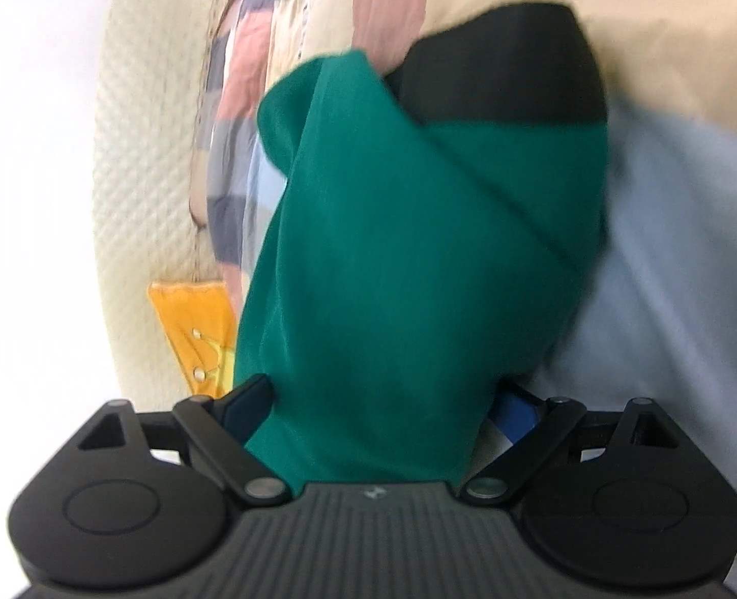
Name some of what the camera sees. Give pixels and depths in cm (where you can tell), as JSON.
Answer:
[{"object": "pillow", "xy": [193, 324], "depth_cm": 109.0}, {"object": "black cuff", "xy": [503, 70]}]

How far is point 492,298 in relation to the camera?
9.4cm

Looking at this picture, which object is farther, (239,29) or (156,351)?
(156,351)

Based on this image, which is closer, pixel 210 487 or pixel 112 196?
pixel 210 487

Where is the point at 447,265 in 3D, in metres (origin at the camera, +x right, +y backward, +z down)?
(0.021, -0.095, -0.009)

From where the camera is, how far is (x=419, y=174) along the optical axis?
96mm

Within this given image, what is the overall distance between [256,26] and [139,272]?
0.866 m

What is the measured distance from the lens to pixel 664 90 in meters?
0.075

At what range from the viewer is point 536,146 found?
8.7cm

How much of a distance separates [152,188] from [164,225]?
0.129 meters

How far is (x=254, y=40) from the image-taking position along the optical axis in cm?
61.8

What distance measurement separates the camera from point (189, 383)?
1.220 m

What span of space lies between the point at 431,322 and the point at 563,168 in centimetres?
5.7

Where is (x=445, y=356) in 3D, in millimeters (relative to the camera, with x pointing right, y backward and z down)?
(21, -102, 16)

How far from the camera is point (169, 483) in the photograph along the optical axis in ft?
0.178

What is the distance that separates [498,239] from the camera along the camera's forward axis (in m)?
0.089

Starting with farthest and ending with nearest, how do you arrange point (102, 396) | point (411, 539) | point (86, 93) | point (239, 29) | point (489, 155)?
point (102, 396) → point (86, 93) → point (239, 29) → point (489, 155) → point (411, 539)
